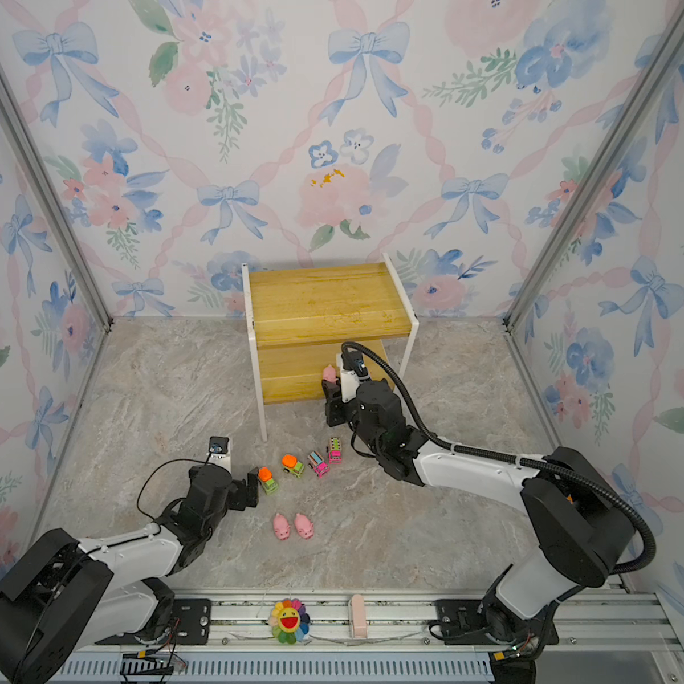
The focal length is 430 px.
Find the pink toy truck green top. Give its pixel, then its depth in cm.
(335, 456), 93.8 cm
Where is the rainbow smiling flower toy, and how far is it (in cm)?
(289, 619), 75.2 cm
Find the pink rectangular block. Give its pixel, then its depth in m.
(358, 602), 0.750 m
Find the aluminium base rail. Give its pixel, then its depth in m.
(450, 631), 0.741 m
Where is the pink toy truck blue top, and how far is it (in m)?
(316, 461), 0.922 m
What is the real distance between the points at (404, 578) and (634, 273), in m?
0.743
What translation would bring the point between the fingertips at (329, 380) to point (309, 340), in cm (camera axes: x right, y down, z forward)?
-4.9, -7.5, -14.4
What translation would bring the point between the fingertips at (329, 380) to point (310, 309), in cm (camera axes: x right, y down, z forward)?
-4.4, -13.4, -9.9
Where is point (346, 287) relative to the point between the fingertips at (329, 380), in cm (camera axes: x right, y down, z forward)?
2.8, -18.2, -6.0
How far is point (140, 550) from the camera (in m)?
0.552
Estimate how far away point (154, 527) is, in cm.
62.9
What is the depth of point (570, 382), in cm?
102.0
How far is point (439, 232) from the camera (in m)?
1.047
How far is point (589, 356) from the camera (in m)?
0.958
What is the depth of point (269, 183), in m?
0.953
